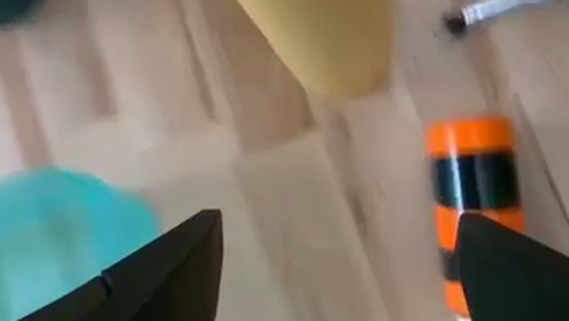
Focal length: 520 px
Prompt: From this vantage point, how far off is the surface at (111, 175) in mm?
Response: 261 mm.

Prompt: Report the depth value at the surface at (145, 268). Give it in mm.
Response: 79 mm.

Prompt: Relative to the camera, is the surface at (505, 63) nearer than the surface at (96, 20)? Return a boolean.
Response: True

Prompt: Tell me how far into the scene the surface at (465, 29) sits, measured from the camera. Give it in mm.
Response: 231 mm.

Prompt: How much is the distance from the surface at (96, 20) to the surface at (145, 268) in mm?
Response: 224 mm.

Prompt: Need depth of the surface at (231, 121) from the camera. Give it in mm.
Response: 251 mm.

